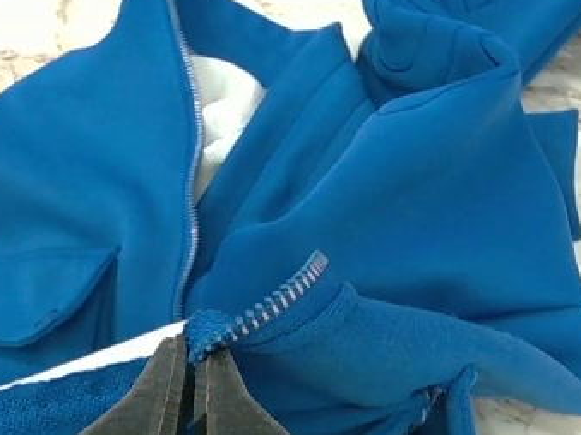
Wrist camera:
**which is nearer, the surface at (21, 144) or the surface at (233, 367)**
surface at (233, 367)

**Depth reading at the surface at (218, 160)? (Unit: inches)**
15.7

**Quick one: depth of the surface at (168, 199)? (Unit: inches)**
15.4

